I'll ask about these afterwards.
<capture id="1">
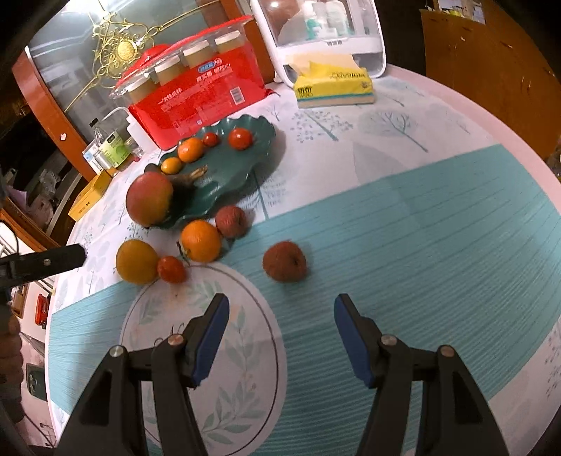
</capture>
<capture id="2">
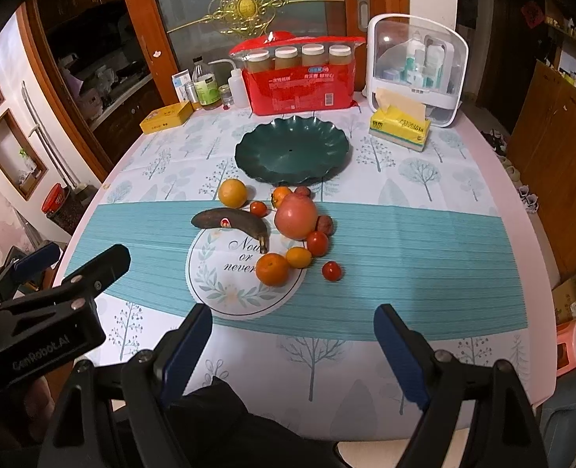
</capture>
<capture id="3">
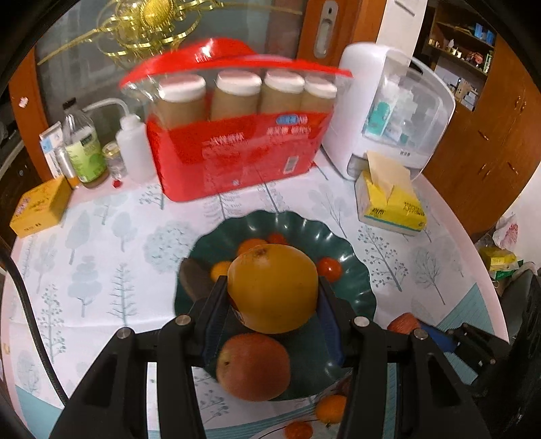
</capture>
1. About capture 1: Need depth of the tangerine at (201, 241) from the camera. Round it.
about 18 cm
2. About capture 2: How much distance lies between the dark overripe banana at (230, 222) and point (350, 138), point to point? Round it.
about 34 cm
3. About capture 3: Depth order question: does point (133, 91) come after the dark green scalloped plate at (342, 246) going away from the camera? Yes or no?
no
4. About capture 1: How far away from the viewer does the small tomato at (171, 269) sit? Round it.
about 19 cm
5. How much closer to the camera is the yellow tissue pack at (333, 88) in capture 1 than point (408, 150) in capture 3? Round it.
5 cm
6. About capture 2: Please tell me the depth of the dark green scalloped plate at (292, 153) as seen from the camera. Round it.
about 50 cm
